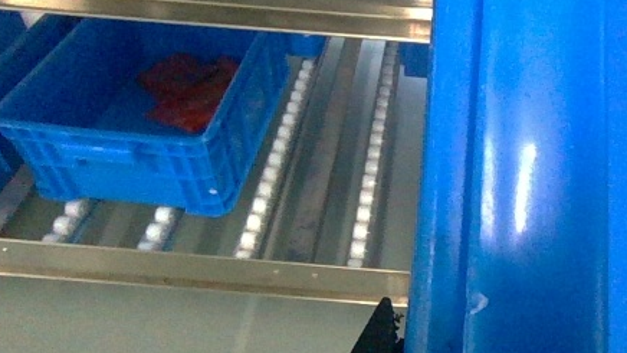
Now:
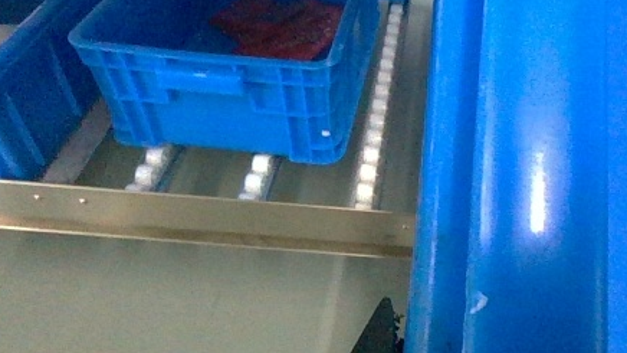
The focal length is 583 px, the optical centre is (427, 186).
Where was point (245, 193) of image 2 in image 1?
[146, 242]
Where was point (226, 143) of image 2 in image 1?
[131, 198]
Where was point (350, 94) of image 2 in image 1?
[239, 155]
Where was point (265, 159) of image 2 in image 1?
[166, 211]
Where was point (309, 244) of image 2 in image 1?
[203, 284]
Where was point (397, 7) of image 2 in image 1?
[308, 63]
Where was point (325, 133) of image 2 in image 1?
[213, 191]
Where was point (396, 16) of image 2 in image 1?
[305, 72]
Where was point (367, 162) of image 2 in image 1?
[255, 212]
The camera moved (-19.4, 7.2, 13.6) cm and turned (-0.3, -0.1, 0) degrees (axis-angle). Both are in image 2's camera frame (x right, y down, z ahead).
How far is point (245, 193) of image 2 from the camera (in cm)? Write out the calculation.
Match in image 1: (146, 242)
Lens distortion: small
Corrected for the turn = (146, 242) rotated by (0.3, 0.1, 0) degrees = (147, 239)
Shift in x = 147 - 245 = -98 px
Pixels from centre = 147 - 427 = -280 px
Depth = (focal length * move right - pixels from centre * move ahead) / shift = (583 * (-19.4) - (-280) * 13.6) / (-98) = (-11310.2 - (-3808)) / (-98) = -7502.2 / (-98) = 76.6 cm
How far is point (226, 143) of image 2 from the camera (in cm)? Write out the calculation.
Match in image 1: (131, 198)
Lens distortion: small
Corrected for the turn = (131, 198) rotated by (0.3, 0.1, 0) degrees = (132, 195)
Shift in x = 132 - 226 = -94 px
Pixels from centre = 132 - 427 = -295 px
Depth = (focal length * move right - pixels from centre * move ahead) / shift = (583 * (-19.4) - (-295) * 13.6) / (-94) = (-11310.2 - (-4012)) / (-94) = -7298.2 / (-94) = 77.6 cm
